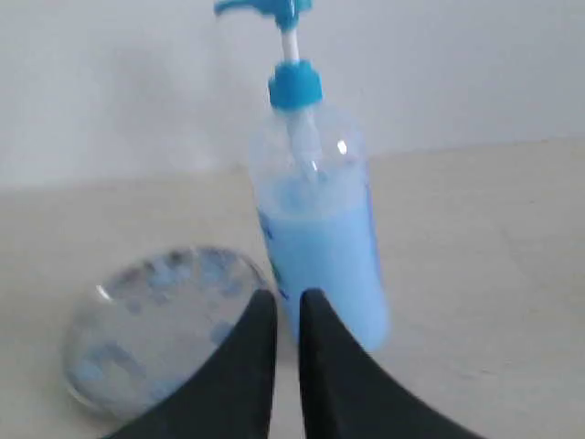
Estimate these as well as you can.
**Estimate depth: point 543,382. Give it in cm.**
I'd estimate 31.5 cm.

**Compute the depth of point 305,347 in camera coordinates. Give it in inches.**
Somewhere near 3.4 in.

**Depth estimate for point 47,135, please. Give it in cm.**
Roughly 74.0 cm from the viewpoint.

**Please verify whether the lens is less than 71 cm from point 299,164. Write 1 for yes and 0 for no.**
1

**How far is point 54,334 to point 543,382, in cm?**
~44.8 cm

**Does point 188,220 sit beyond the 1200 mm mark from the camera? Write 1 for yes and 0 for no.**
0

